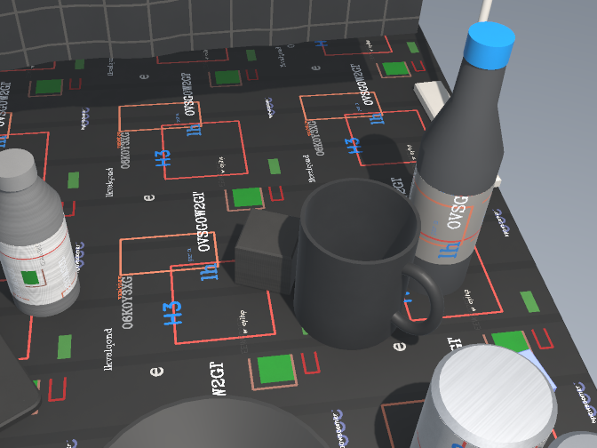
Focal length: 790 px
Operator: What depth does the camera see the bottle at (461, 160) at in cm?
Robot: 55.0 cm.
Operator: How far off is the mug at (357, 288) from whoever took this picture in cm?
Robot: 55.6 cm.
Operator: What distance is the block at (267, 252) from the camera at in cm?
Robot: 61.4 cm.
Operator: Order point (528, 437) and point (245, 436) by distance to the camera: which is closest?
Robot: Point (528, 437).
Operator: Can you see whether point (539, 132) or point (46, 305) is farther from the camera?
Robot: Point (539, 132).
